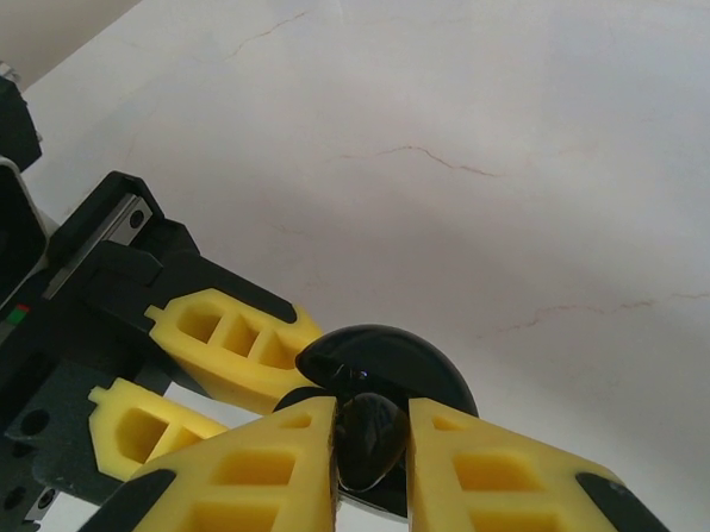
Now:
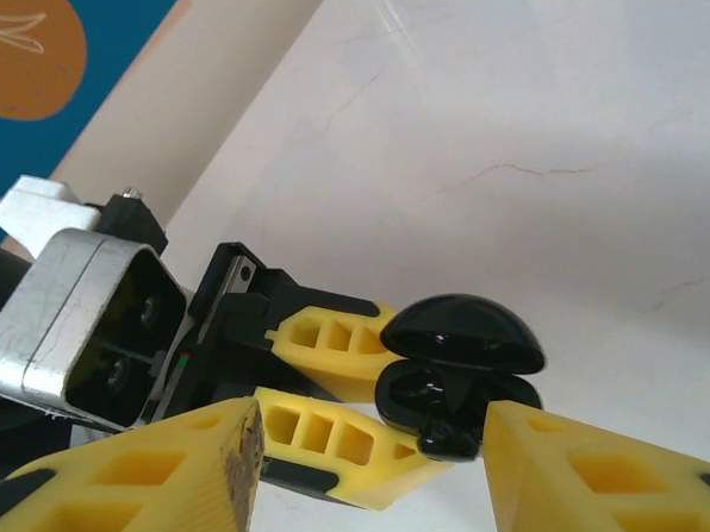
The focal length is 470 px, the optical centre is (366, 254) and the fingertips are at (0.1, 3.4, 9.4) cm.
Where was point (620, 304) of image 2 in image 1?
[498, 313]
